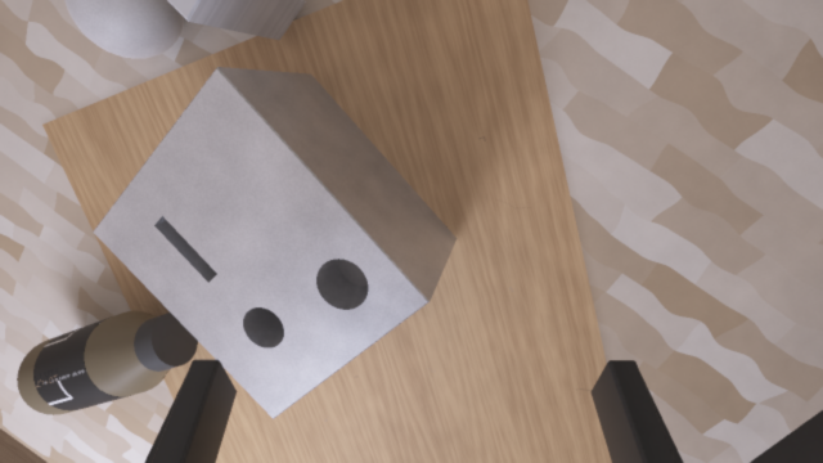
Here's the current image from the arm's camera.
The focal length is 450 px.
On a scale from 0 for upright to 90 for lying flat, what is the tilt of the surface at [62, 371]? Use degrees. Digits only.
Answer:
69
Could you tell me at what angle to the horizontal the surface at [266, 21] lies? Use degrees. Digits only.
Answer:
90
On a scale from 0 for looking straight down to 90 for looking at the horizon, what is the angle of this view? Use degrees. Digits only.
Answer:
22
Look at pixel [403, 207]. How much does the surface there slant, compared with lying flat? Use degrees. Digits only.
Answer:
90
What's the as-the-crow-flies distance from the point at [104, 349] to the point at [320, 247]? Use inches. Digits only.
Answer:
6
